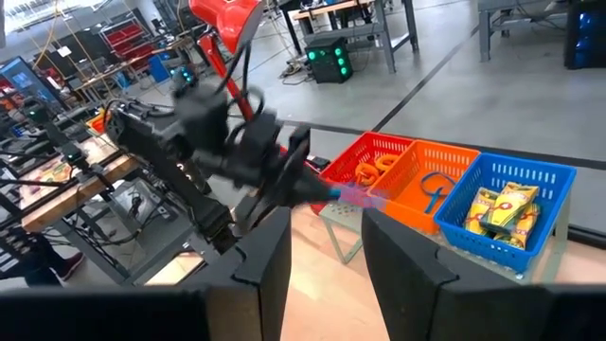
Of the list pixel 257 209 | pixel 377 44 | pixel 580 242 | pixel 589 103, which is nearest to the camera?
pixel 257 209

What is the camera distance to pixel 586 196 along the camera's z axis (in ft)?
4.908

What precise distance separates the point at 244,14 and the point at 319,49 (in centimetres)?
337.4

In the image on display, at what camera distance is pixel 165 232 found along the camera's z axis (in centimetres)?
212.8

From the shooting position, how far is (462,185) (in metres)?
0.430

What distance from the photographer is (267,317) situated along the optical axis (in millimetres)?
67

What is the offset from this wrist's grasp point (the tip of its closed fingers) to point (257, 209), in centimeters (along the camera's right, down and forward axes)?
(-6.6, 3.1, 26.6)

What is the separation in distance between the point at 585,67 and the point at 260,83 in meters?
4.033

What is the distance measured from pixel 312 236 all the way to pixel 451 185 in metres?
0.355

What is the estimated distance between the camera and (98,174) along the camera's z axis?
1.649 m

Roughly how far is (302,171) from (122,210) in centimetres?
263.0

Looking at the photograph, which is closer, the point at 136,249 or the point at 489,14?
the point at 136,249

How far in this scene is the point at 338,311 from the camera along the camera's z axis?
1.871ft

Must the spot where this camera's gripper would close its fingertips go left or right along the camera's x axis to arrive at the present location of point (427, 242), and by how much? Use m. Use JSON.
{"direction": "right", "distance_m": 0.021}

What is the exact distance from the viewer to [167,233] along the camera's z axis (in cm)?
210.8

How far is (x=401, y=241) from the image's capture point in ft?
0.254

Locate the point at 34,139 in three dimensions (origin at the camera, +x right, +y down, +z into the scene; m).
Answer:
(-2.377, -0.260, 2.696)

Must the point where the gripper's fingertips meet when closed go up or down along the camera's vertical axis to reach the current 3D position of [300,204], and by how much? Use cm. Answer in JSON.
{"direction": "down", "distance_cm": 2.8}

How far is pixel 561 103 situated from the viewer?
2111mm

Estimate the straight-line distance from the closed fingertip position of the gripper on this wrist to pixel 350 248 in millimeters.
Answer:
593

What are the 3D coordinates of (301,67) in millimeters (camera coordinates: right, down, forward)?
(-10, -1608, 4862)

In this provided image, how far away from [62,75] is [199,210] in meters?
5.785

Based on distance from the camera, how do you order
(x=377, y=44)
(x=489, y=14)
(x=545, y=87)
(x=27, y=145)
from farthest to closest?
(x=377, y=44)
(x=489, y=14)
(x=27, y=145)
(x=545, y=87)

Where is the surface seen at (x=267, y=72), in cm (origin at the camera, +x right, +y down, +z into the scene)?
(-60.8, -169.2, 536.8)

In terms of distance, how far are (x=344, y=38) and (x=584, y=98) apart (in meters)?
2.520

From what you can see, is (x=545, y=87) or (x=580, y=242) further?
(x=545, y=87)

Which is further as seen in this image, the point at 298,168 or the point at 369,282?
the point at 369,282
